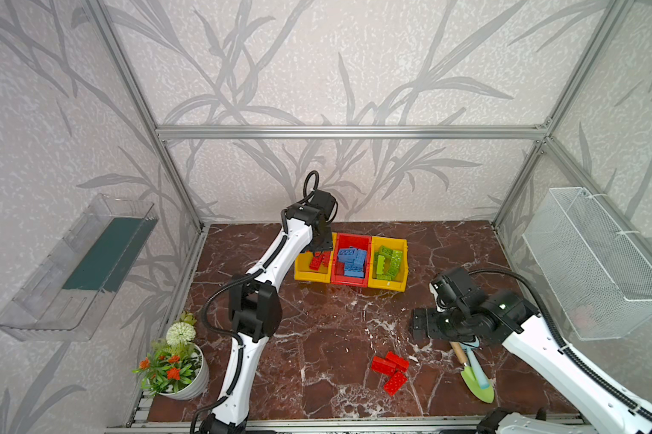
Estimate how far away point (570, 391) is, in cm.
44.2
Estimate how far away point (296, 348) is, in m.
0.912
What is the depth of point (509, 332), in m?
0.478
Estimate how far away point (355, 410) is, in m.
0.808
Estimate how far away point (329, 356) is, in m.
0.902
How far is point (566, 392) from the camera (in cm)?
45.0
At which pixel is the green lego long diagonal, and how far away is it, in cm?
(380, 264), 104.8 cm
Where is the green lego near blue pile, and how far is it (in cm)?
(396, 259), 109.0 cm
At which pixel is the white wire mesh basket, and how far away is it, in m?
(600, 283), 0.650 m
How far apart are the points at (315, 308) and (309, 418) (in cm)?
31.7
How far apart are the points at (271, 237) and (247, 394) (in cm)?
64.2
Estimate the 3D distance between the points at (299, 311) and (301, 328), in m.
0.060
